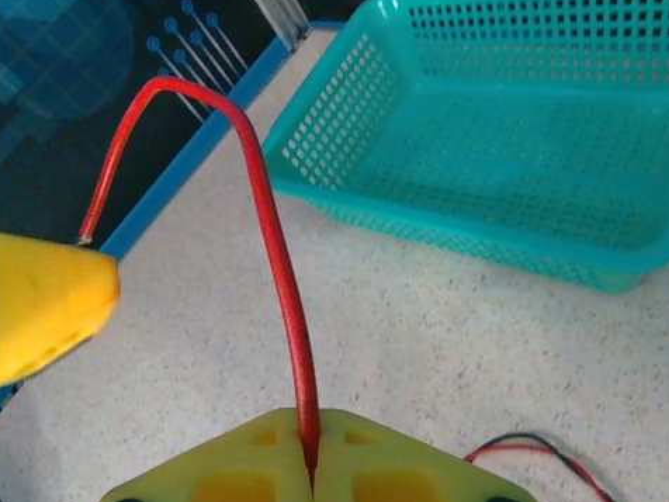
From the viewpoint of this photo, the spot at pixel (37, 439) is 59.2 centimeters away.
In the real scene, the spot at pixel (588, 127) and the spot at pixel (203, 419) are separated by 43.5 centimeters, point to point.
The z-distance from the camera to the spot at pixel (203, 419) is 50.8 centimeters.
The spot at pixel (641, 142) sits 45.9 centimeters from the camera.
